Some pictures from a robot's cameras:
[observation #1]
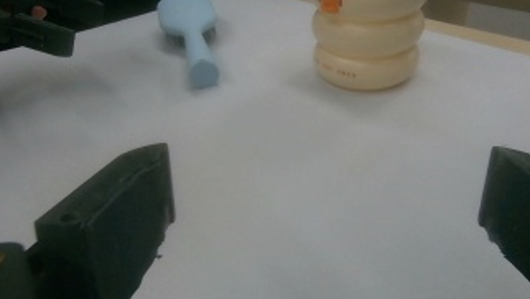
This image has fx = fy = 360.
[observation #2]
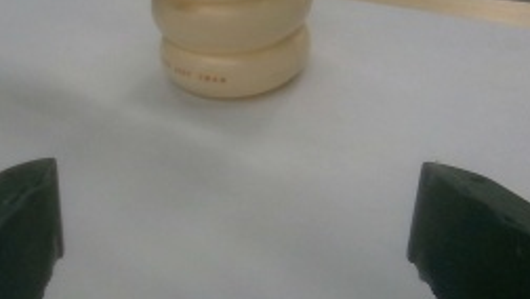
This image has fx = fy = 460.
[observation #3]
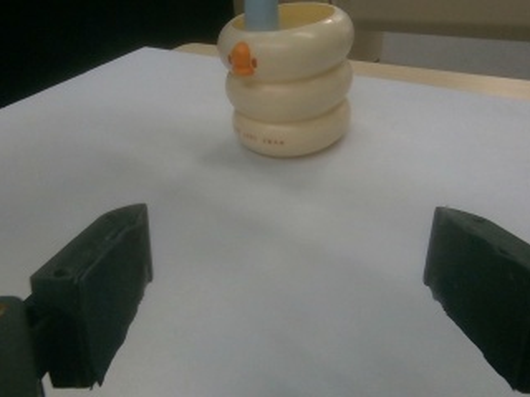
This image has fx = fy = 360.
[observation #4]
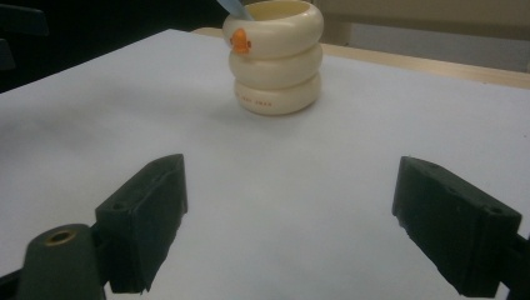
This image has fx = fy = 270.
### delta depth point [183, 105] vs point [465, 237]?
~27.2 cm

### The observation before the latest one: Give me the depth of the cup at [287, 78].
~25.5 cm

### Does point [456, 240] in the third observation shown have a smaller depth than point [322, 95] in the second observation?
yep

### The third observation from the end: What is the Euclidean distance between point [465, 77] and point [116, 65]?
~24.1 cm

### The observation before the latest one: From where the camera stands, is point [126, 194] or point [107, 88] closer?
point [126, 194]

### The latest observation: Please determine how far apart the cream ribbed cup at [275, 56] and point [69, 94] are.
~31.8 cm

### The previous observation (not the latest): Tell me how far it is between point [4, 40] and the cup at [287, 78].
~56.7 cm

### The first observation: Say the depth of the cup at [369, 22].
~28.7 cm

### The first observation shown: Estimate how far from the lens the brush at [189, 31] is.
~40.9 cm

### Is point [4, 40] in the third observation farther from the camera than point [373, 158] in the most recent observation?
yep

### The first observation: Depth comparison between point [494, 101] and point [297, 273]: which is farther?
point [494, 101]

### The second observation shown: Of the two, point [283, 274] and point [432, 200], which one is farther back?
point [283, 274]

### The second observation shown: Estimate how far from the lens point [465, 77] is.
~31.8 cm

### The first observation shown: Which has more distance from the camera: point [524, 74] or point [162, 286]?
point [524, 74]

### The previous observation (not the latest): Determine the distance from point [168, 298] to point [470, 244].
~16.7 cm

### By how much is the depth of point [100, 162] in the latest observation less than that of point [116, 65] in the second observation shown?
6.8 cm

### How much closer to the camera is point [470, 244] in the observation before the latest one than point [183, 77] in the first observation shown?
29.9 cm

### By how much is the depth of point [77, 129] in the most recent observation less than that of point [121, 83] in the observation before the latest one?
14.9 cm

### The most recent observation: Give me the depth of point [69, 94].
~38.7 cm

